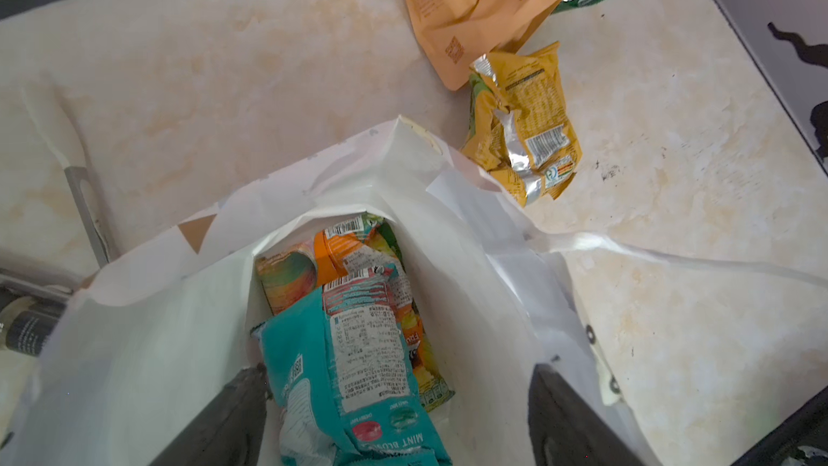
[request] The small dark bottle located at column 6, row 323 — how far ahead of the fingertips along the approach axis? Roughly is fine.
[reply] 0.15 m more.
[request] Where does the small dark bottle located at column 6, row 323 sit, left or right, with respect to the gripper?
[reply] I'm going with left.
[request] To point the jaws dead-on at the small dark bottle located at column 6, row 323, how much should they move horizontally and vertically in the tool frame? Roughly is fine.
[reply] The gripper should go 0.31 m to the left and 0.13 m down.
